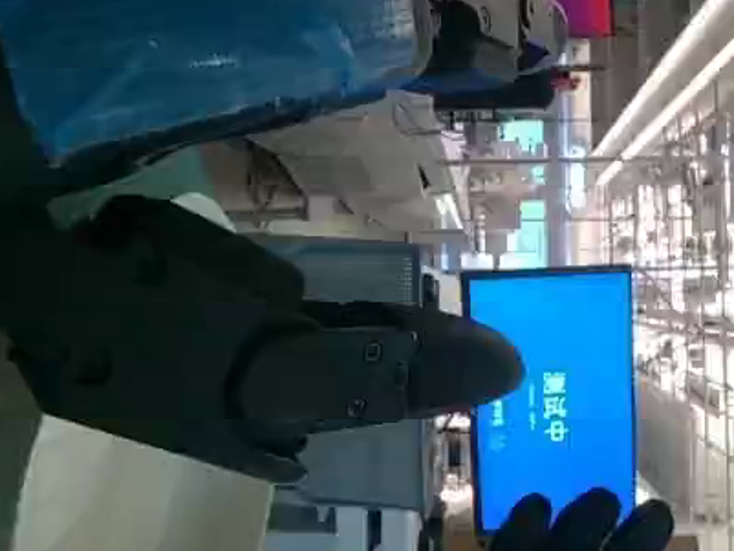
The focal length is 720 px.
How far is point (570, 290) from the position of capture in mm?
1386

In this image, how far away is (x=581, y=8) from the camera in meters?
1.731

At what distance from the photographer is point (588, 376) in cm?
139.0

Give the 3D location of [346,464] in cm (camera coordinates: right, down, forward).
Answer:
(-2.8, 28.7, 111.4)

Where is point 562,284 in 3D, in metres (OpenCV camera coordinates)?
(0.386, 0.018, 1.386)

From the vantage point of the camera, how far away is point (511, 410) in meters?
1.399

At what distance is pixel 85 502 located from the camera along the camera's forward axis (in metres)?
0.339

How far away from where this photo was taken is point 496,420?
1401 mm

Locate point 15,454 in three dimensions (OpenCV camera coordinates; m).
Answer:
(-0.107, 0.055, 0.232)

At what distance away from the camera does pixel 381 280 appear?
3.687 feet

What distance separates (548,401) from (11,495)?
1270 millimetres

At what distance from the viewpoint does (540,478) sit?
4.611 feet

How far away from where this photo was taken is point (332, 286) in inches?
44.89
